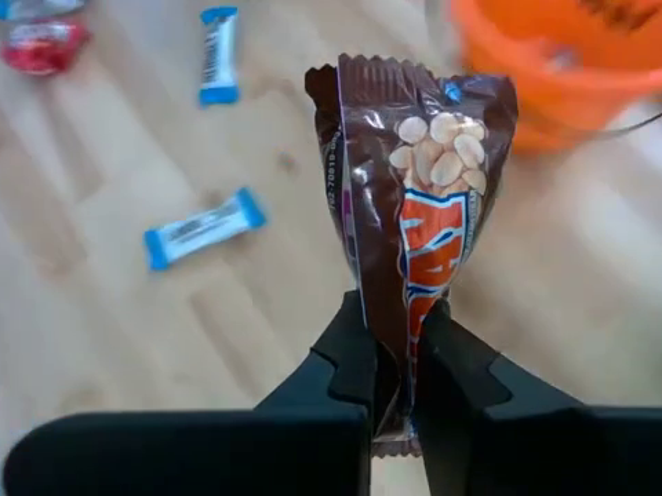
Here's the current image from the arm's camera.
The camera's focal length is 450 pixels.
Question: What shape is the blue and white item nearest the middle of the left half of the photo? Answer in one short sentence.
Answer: It is a small, narrow, roughly rectangular bar shape.

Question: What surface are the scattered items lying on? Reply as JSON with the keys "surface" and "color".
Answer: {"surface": "wood-look tabletop or floor", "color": "light tan"}

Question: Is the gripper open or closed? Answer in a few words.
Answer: Closed around a packet

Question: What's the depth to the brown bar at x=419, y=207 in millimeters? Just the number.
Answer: 84

